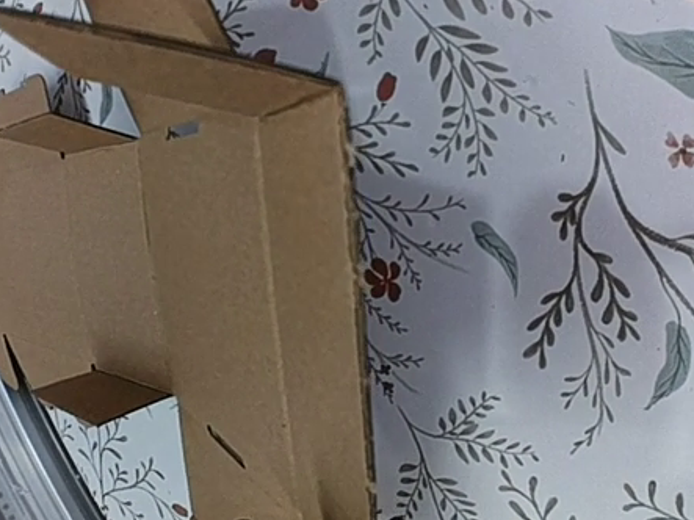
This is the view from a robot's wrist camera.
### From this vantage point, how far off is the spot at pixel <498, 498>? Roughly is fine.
Around 17 cm.

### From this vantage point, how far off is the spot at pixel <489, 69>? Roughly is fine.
Around 15 cm.

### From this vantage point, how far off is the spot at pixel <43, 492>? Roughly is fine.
Around 31 cm.

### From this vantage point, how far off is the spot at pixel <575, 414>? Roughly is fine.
Around 15 cm.

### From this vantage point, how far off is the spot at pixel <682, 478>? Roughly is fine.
Around 14 cm.

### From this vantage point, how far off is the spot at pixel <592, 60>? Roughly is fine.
Around 14 cm.

